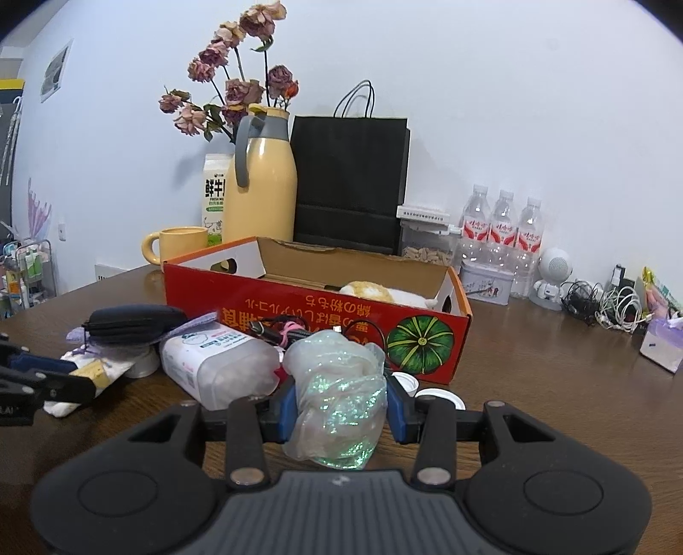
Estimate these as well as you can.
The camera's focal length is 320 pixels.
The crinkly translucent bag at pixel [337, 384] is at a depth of 0.128 m.
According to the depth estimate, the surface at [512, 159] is 0.584 m from the camera.
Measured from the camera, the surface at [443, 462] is 0.061 m away.
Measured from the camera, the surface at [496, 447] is 0.066 m away.
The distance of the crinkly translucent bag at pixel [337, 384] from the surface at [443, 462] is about 0.071 m.
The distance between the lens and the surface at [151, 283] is 0.460 m.
